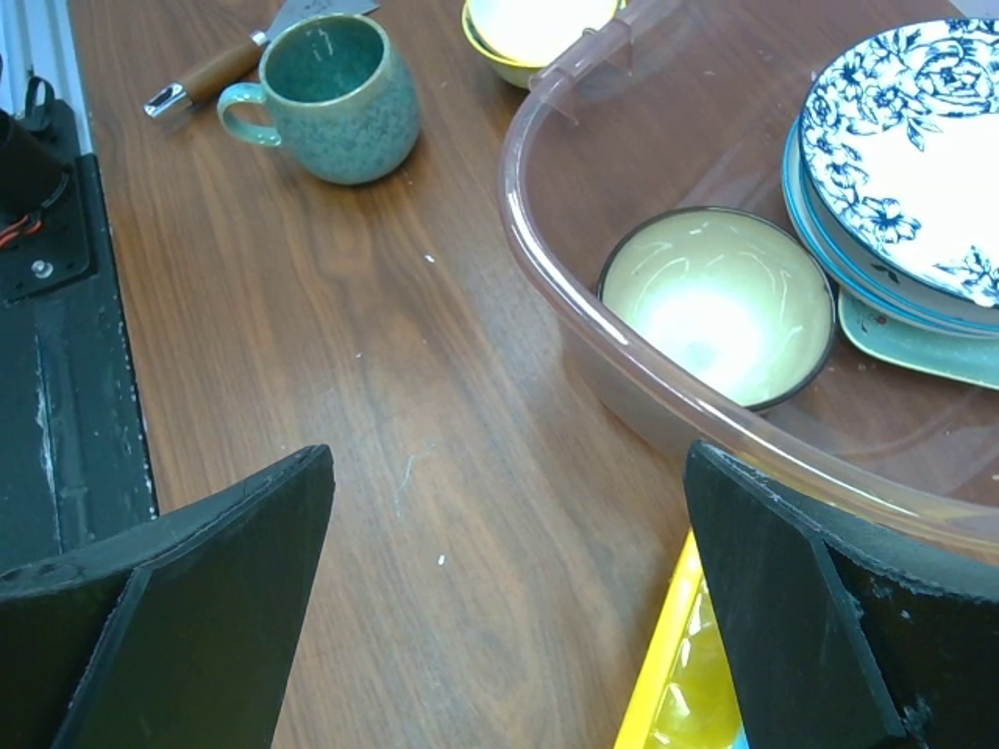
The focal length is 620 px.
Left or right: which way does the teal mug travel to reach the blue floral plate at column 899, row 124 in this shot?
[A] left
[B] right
B
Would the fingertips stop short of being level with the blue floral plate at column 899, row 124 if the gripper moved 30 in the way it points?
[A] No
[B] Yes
A
